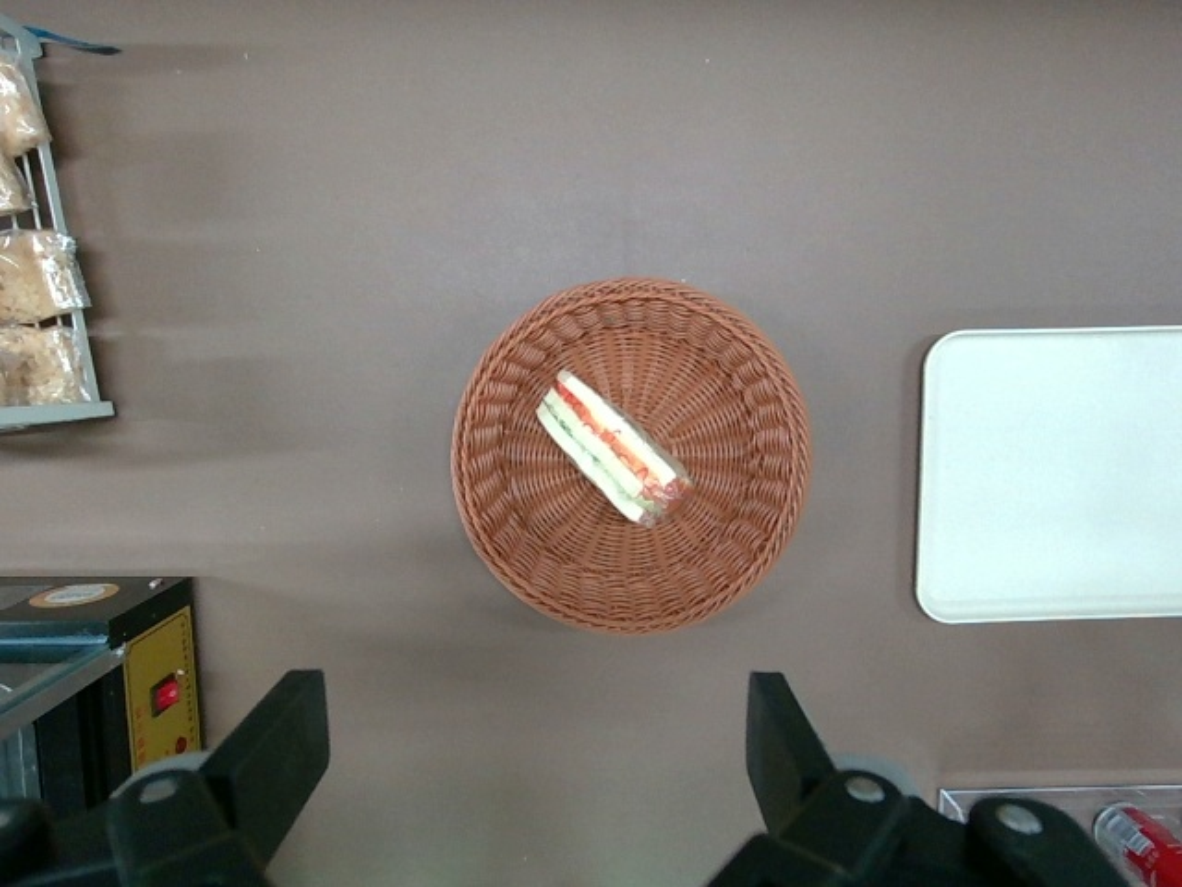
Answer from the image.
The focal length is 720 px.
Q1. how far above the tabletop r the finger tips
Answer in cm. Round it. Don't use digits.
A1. forty-eight centimetres

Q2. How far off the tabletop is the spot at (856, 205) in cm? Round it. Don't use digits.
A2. zero centimetres

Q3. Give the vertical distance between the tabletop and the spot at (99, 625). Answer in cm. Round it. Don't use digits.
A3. twelve centimetres

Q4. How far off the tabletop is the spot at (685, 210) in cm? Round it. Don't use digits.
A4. zero centimetres

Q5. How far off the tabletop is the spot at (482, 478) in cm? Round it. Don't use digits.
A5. four centimetres

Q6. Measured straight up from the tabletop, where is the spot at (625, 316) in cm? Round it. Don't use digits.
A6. three centimetres

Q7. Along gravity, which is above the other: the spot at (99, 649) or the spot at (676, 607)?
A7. the spot at (99, 649)

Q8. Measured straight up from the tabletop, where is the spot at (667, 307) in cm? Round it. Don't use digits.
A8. five centimetres

